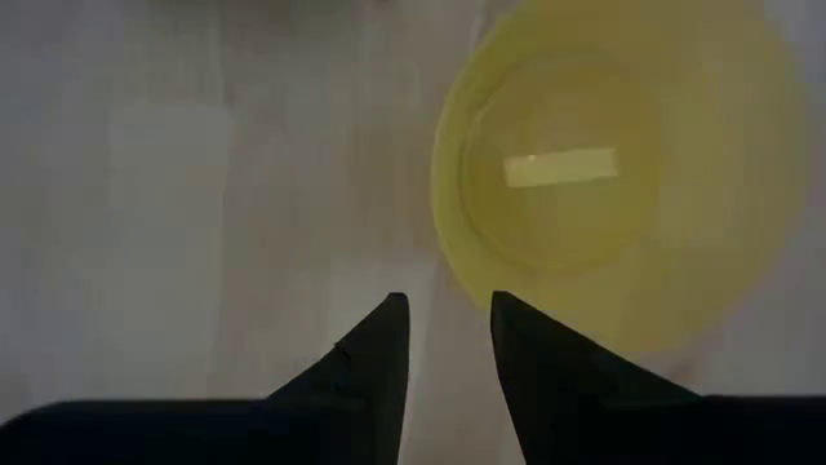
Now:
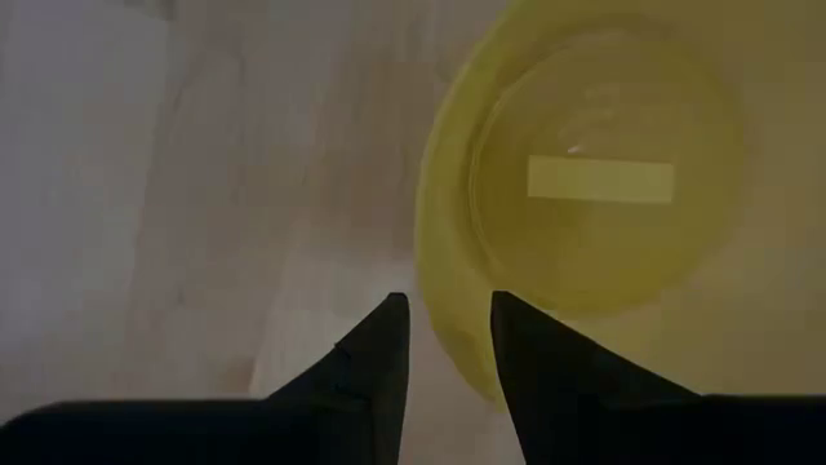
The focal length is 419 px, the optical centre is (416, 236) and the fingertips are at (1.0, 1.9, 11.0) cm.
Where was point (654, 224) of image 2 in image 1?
[608, 192]
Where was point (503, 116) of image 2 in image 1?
[478, 133]
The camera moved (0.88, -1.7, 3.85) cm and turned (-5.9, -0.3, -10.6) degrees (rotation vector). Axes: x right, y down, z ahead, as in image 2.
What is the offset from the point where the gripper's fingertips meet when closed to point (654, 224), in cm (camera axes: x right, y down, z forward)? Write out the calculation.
Same point in image 1: (608, 192)
Lens distortion: small
With the camera's turn undone = (608, 192) rotated by (5.9, 0.3, 10.6) degrees = (622, 185)
Shift in y = 185 − 224 = -39 px
Pixels from centre = 185 − 236 = -51 px
Depth = (focal length × move down − pixels from centre × move ahead) / shift = (419 × (-1.7) − (-51) × 3.85) / (-39) = (-712.3 − (-196.35)) / (-39) = -515.95 / (-39) = 13.2 cm
Right of the camera = (x − centre x) × depth / focal length = (654 − 416) × 13.2 / 419 = 7.5 cm
Down from the camera = (y − centre y) × depth / focal length = (224 − 236) × 13.2 / 419 = -0.4 cm
From the fingertips = (right, down, depth) − fingertips = (7.5, -0.4, 13.2) − (1.0, 1.9, 11.0) = (6.5, -2.3, 2.2) cm
Would closing now pinch that exact spot? no
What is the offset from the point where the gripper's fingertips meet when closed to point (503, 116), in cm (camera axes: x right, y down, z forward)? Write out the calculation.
Same point in image 1: (478, 133)
Lens distortion: small
With the camera's turn undone = (478, 133) rotated by (5.9, 0.3, 10.6) degrees = (505, 100)
Shift in y = 100 − 116 = -16 px
Pixels from centre = 100 − 236 = -136 px
Depth = (focal length × move down − pixels from centre × move ahead) / shift = (419 × (-1.7) − (-136) × 3.85) / (-16) = (-712.3 − (-523.6)) / (-16) = -188.7 / (-16) = 11.8 cm
Right of the camera = (x − centre x) × depth / focal length = (503 − 416) × 11.8 / 419 = 2.5 cm
Down from the camera = (y − centre y) × depth / focal length = (116 − 236) × 11.8 / 419 = -3.4 cm
From the fingertips = (right, down, depth) − fingertips = (2.5, -3.4, 11.8) − (1.0, 1.9, 11.0) = (1.5, -5.3, 0.8) cm
Would closing now pinch that exact spot? no
